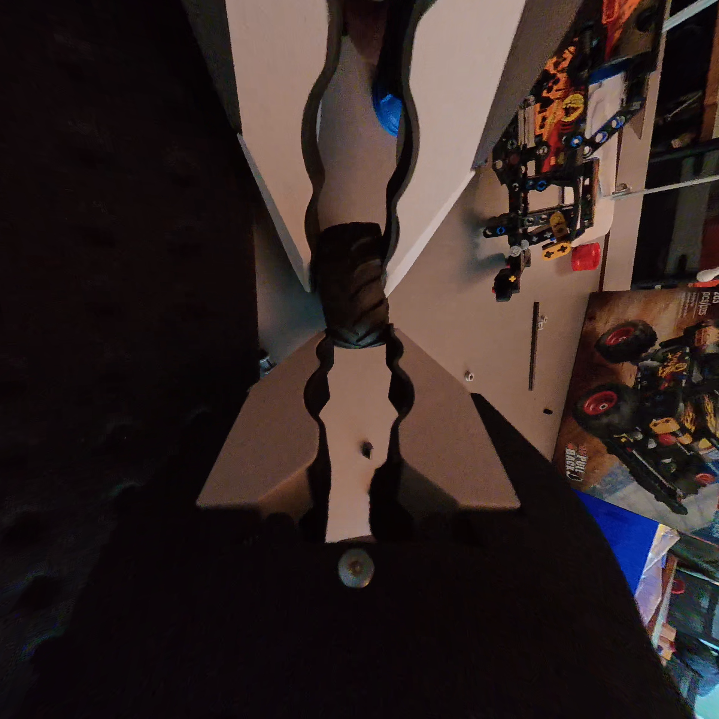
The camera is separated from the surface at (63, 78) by 3 inches.
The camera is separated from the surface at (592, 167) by 7 inches.
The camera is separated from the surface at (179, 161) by 4 inches.
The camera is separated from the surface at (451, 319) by 9 inches.
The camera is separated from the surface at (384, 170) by 7 inches.
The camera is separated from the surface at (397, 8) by 3 inches.
